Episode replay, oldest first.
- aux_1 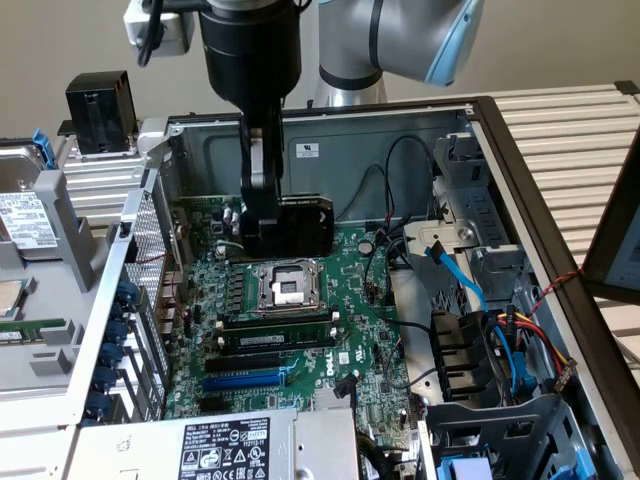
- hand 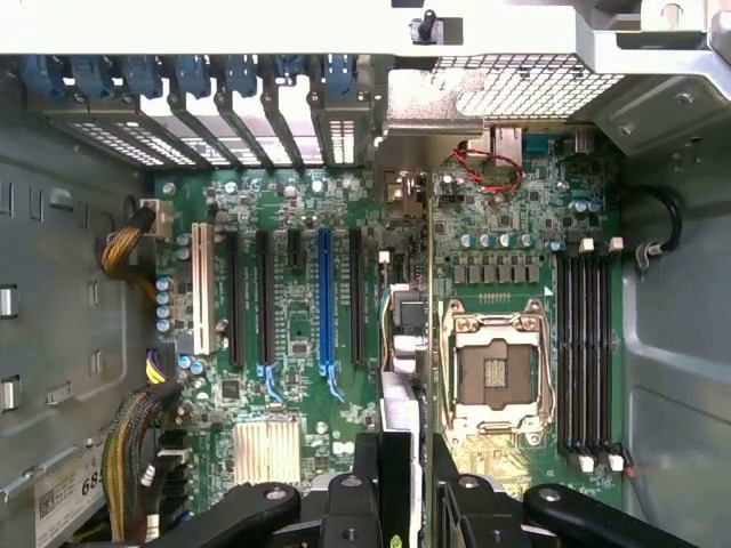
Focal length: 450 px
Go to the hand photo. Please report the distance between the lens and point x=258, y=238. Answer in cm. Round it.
30 cm from the camera.
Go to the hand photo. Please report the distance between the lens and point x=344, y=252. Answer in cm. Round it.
The depth is 31 cm.
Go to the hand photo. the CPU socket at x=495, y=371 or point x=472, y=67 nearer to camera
Pretty sure it's point x=472, y=67.
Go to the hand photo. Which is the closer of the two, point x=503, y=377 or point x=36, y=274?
Point x=36, y=274 is closest.
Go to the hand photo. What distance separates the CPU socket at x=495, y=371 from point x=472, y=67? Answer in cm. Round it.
Best guess: 20 cm.
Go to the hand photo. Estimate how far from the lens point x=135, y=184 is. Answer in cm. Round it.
29 cm or so.
